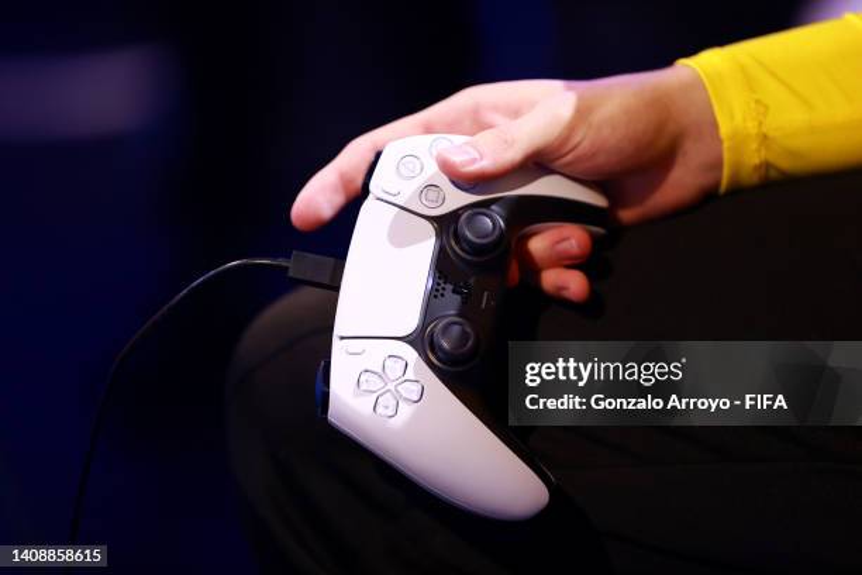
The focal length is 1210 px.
(1) How far is the cable connector plug from where the picture was taken in m?
Solution: 0.553
(2) How wide is the cable connector plug from the gripper's point of view in m?
Solution: 0.014
(3) How long do you think the ps5 dualsense controller located at (440,323) is in m?
Solution: 0.154
